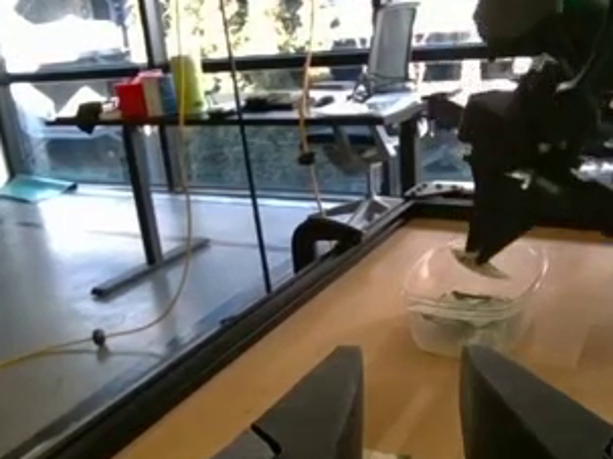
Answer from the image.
closer one? the spot at pixel (41, 421) / the spot at pixel (221, 112)
Answer:
It looks like the spot at pixel (41, 421) is nearer.
Depth of the spot at pixel (156, 154) from the viewer?
Answer:
Its depth is about 3.76 m.
Which of the spot at pixel (41, 336) and the spot at pixel (597, 397) is at the front, depth-wise?
Answer:
That's the spot at pixel (597, 397).
Checking: how far is the spot at pixel (605, 360) from my camera right now?
Answer:
Somewhere near 0.46 m.
In the actual world, the spot at pixel (41, 336) is how far from the spot at pixel (605, 360)?
Answer:
That's roughly 2.26 m.
Say how far the spot at pixel (597, 397) is from the spot at pixel (221, 112).
Answer:
Straight line: 1.89 m.
I'd like the distance from the camera to the spot at pixel (144, 411).
Answer:
0.43 m or so.
